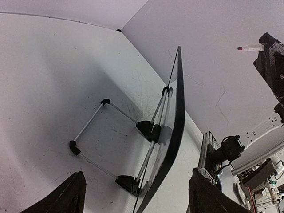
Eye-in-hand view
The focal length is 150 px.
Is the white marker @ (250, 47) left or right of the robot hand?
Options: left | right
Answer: right
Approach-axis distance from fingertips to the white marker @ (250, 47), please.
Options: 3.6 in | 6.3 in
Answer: 3.6 in
